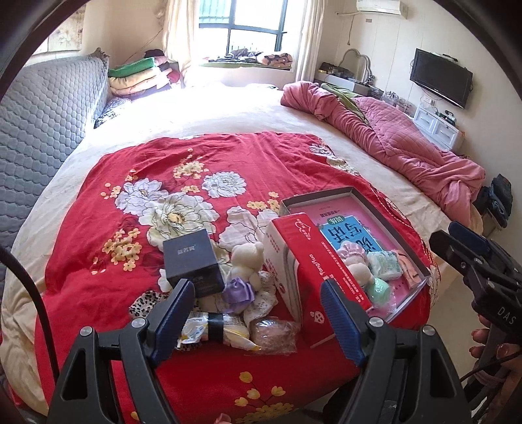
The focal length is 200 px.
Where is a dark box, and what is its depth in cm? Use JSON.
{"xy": [192, 258], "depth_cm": 25.8}
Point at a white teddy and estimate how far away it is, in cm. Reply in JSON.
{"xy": [246, 258], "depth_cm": 26.7}
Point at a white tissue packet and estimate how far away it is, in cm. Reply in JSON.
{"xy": [385, 265], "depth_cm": 31.5}
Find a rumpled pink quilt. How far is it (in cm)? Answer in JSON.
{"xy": [408, 150], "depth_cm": 64.6}
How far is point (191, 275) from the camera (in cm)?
24.7
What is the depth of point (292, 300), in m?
0.257
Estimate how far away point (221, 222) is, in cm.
38.1
